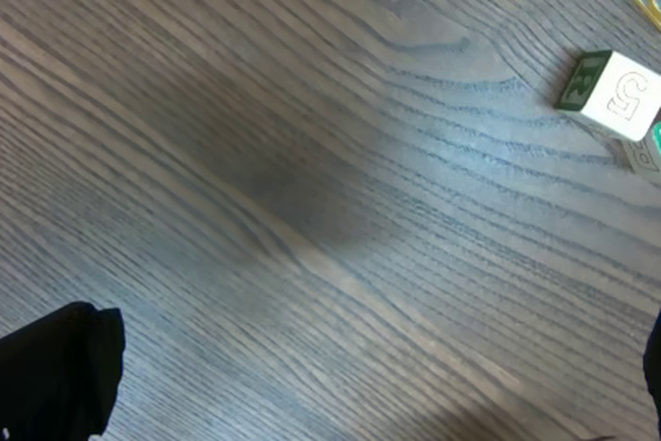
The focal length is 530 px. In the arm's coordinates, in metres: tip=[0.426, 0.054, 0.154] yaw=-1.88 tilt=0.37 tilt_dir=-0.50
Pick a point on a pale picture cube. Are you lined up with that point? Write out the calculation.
Pale picture cube: pixel (614, 95)
Spot straight below the gripper: (335, 189)
Gap right in the image ≈ 0.118 m
Gap up in the image ≈ 0.046 m
Image right, in the arm's axes = (cos(yaw), sin(yaw)) = (cos(-1.88), sin(-1.88)) = (-0.304, -0.953)
Image up, in the arm's axes = (-sin(yaw), cos(yaw)) = (0.953, -0.304)
Move = gap right × image right + gap up × image up = 0.118 × (-0.304, -0.953) + 0.046 × (0.953, -0.304) = (0.008, -0.126) m
Target = tip + move = (0.426, 0.054) + (0.008, -0.126) = (0.434, -0.072) m
Length of the move = √(0.008² + (-0.126)²) = 0.126 m
Lined up (within 0.02 m)? 0.126 ≥ 0.02, so no
